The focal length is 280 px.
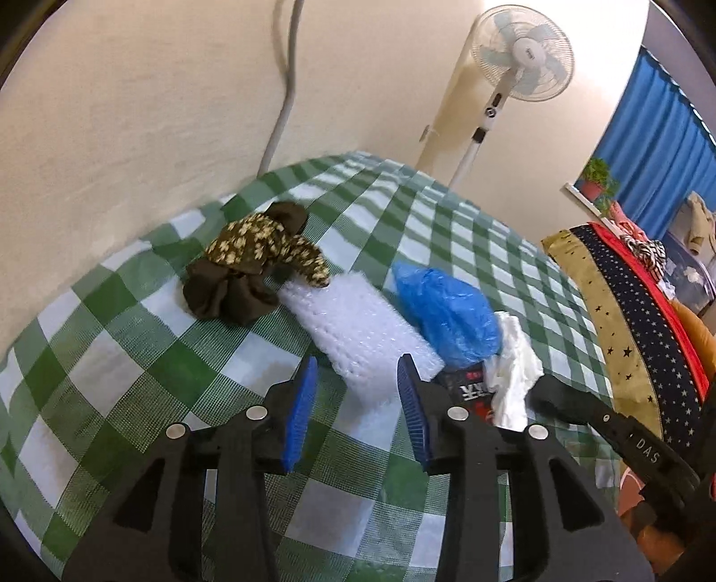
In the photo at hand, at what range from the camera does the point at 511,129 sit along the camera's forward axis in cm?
101.8

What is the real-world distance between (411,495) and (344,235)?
0.193 m

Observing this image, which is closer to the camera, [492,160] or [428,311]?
[428,311]

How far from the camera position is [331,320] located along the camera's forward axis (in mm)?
146

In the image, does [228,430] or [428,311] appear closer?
[228,430]

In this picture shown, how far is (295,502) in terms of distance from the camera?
0.294 feet

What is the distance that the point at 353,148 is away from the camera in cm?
43.8

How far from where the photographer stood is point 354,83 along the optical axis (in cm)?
28.9

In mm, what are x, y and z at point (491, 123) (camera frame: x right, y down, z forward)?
(556, -708, 898)

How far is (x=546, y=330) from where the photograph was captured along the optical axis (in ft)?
0.811

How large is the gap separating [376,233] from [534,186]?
1.363 meters

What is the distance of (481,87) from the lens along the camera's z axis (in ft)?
3.168

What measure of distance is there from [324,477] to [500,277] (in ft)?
0.946

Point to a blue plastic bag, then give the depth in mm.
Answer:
[448,309], 167 mm

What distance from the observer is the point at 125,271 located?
111 mm

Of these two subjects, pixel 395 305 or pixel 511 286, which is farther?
pixel 511 286

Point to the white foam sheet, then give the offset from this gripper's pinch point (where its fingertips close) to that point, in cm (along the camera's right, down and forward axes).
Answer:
(358,331), offset (0.0, -1.4, 1.7)

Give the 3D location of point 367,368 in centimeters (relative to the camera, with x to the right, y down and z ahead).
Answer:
(0.4, 3.7, 13.4)

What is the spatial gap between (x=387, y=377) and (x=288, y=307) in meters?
0.068

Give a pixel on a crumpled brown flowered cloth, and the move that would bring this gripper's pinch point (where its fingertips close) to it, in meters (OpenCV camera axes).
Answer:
[255,264], offset (-0.050, -0.049, -0.001)

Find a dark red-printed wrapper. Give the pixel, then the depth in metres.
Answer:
[470, 392], 0.154 metres
